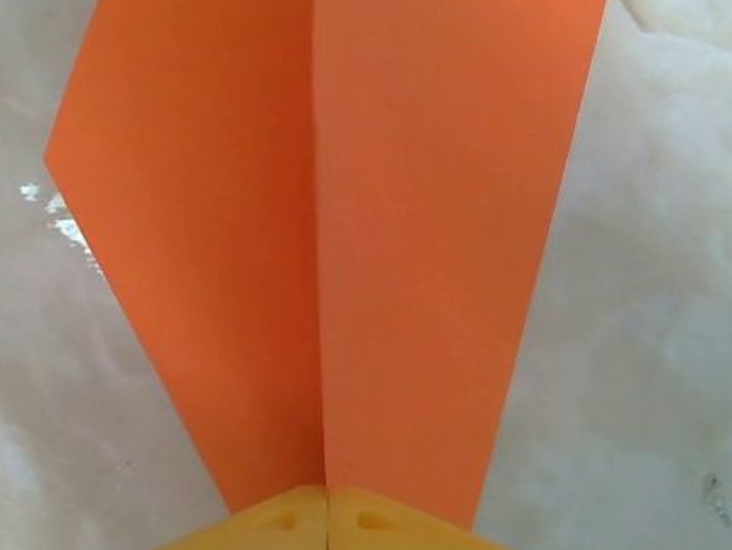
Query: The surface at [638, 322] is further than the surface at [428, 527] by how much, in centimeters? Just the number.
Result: 7
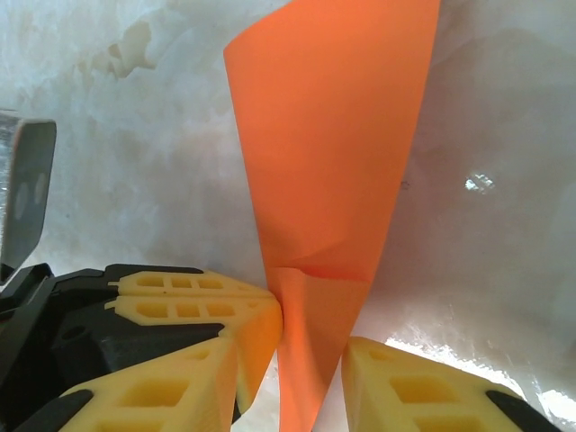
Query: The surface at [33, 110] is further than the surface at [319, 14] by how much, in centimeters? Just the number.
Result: 14
